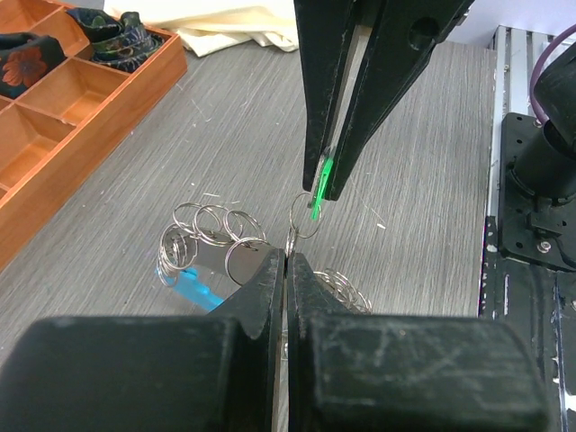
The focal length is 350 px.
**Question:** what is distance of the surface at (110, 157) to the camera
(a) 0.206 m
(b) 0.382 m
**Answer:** b

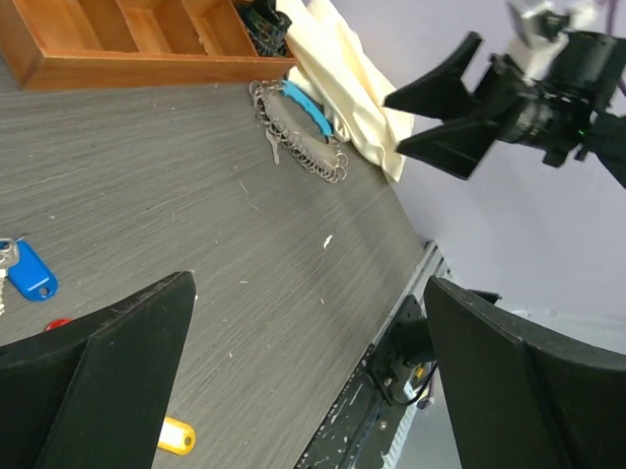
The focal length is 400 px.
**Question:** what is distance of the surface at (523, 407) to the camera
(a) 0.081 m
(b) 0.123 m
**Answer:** a

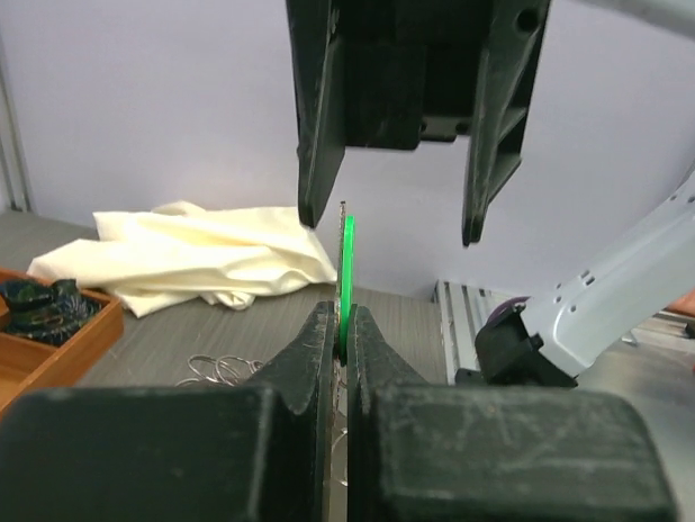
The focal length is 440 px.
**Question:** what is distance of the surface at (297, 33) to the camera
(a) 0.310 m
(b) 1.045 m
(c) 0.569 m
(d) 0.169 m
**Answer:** d

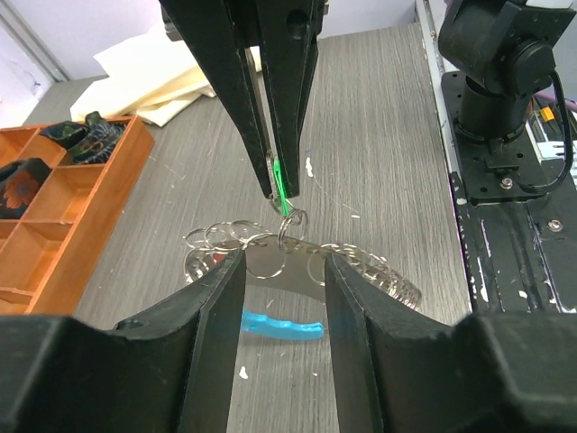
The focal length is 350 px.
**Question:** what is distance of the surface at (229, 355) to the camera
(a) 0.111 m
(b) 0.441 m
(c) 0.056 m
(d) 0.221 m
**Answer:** a

